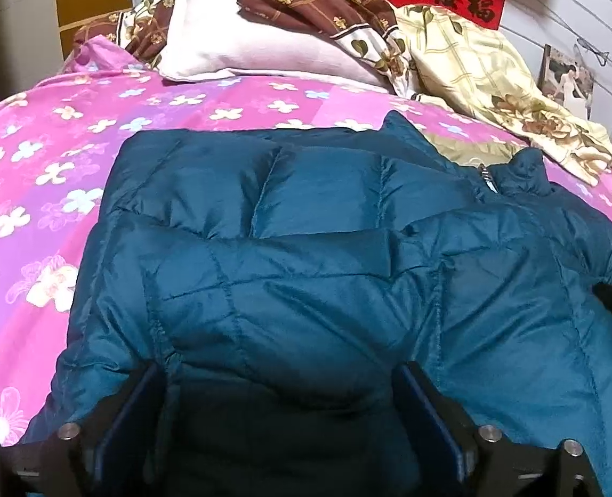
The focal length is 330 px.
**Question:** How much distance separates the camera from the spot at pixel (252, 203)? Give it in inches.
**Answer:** 5.8 inches from the camera.

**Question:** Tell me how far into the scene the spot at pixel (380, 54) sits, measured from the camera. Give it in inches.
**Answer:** It's 20.0 inches away.

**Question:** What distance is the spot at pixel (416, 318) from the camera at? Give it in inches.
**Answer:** The spot at pixel (416, 318) sits about 4.4 inches away.

